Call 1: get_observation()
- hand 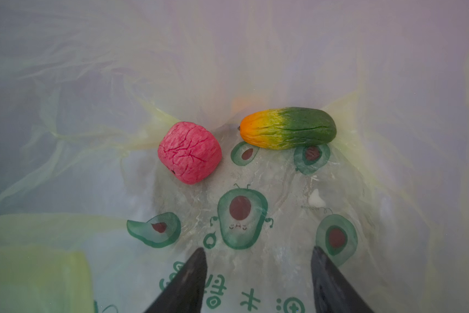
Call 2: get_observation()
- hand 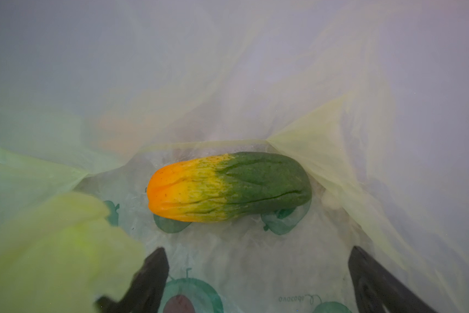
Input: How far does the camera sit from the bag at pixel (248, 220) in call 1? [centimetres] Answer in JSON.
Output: {"estimate_cm": 21.4}
